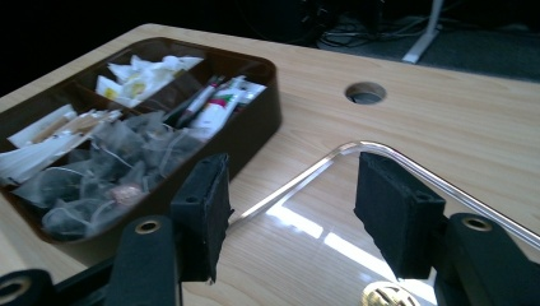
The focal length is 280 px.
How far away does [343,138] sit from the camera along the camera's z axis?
29.7 centimetres

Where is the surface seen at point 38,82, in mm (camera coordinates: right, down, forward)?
(-421, -129, 501)

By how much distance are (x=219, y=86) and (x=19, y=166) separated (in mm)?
205

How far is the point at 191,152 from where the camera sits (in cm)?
23.7

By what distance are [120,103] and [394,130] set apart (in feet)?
0.985

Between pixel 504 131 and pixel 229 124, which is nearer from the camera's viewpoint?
pixel 229 124

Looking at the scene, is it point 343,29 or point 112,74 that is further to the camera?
point 343,29

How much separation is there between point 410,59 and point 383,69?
1337 mm

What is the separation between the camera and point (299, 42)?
1.682m

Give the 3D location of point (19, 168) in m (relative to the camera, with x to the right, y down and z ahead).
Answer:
(-0.226, 0.015, 0.249)

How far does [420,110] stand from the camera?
0.311 meters

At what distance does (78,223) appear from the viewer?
0.650ft

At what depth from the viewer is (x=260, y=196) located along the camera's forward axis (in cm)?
25.9

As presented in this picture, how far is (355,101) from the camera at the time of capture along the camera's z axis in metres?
0.348

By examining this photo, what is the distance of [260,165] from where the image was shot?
0.287 m

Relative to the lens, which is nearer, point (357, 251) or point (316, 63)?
point (357, 251)

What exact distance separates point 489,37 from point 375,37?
618 millimetres

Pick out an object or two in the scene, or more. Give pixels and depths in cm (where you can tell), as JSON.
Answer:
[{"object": "tray", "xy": [255, 134], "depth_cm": 28.2}, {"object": "knob", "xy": [389, 297]}, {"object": "lid", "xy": [319, 211], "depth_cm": 24.0}]
